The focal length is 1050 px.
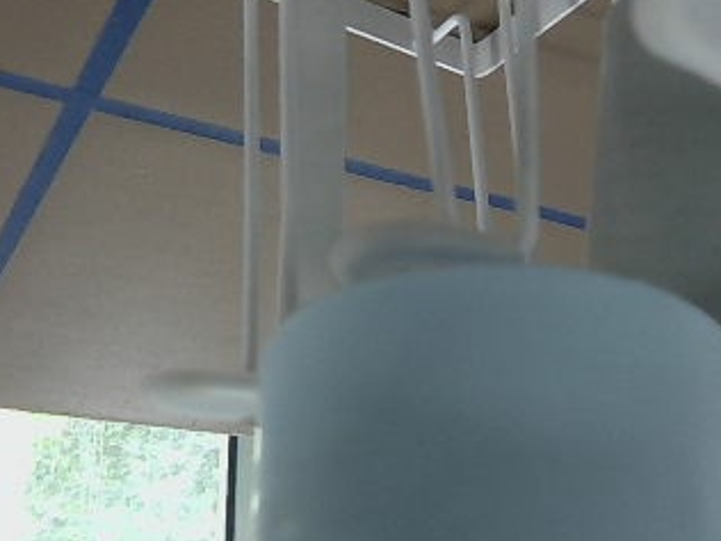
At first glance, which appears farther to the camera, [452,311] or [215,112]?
[215,112]

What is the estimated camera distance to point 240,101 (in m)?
0.391

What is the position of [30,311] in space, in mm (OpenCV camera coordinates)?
(-176, 22, 574)

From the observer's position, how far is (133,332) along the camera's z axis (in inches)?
23.84

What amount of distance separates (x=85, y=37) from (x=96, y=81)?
0.025 m

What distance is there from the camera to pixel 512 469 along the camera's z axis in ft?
0.359

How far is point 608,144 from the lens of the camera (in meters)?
0.218

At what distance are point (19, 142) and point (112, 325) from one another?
195 millimetres

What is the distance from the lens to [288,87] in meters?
0.301

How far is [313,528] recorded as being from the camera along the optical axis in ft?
0.387

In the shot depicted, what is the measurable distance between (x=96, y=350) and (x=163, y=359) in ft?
0.130

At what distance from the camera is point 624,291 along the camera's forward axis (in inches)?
4.59

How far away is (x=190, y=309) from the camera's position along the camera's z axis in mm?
575

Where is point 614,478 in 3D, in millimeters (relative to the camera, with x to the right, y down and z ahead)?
(27, 22, 111)

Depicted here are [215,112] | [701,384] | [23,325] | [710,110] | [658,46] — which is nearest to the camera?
[658,46]

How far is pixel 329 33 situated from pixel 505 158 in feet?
0.432

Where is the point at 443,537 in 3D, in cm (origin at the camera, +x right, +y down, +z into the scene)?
(0.9, 2.7, 11.0)

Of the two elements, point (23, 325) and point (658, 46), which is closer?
point (658, 46)

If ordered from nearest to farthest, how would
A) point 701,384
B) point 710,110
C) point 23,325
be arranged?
point 701,384 → point 710,110 → point 23,325

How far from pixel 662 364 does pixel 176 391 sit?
106 mm

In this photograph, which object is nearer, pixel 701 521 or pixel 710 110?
pixel 701 521

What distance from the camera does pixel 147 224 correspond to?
48.2 centimetres
